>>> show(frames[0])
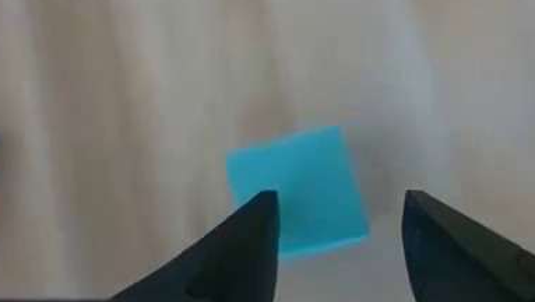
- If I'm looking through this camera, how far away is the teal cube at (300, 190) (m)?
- 0.119 metres, roughly.
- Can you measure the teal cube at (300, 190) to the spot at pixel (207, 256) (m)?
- Around 0.050 metres, point to point.
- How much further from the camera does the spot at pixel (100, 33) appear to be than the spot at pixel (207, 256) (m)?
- 0.089 metres more distance.
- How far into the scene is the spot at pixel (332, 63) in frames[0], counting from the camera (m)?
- About 0.141 metres from the camera.
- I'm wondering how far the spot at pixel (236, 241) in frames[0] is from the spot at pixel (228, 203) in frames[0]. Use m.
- My estimate is 0.071 metres.
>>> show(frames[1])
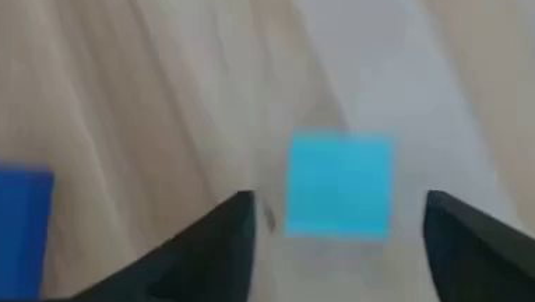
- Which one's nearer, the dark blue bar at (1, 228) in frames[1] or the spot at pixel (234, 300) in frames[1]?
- Looks like the spot at pixel (234, 300) in frames[1].
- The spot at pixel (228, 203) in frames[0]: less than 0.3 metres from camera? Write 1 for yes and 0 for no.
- 1
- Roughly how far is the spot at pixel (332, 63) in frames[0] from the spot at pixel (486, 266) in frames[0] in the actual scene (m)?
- They're about 0.088 metres apart.
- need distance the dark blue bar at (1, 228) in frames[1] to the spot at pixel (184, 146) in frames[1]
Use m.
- 0.065 metres or so.
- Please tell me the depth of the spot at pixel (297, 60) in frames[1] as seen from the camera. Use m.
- The spot at pixel (297, 60) in frames[1] sits about 0.165 metres away.
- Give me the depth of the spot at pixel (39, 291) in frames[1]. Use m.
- I'd say 0.169 metres.
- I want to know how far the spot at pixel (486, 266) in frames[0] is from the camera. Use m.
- Approximately 0.067 metres.
